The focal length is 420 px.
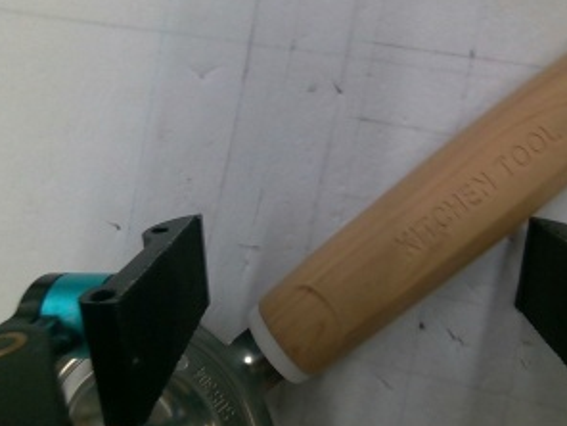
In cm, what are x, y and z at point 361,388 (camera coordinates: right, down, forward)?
(1.9, 4.4, 10.1)

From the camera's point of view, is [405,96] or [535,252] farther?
[405,96]

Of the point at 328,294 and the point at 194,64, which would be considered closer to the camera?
the point at 328,294

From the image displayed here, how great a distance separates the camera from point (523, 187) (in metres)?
0.080

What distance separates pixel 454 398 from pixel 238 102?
3.61 inches

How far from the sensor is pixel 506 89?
3.74 inches

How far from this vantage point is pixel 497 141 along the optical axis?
0.082 meters

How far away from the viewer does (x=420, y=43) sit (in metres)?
0.100

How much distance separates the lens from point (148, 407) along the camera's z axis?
2.76 inches

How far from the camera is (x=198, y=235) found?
92mm

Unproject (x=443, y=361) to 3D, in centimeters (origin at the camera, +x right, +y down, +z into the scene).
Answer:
(3.9, 3.6, 9.7)

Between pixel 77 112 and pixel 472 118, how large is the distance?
105mm

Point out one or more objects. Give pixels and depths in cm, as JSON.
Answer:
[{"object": "wooden handle", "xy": [462, 198], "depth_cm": 8.2}]

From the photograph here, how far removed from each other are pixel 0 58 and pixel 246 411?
0.120 meters

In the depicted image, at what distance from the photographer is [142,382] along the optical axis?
0.225 feet

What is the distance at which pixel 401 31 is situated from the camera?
0.101m

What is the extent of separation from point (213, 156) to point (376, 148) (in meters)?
0.042

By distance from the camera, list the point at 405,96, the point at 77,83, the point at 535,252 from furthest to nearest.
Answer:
1. the point at 77,83
2. the point at 405,96
3. the point at 535,252
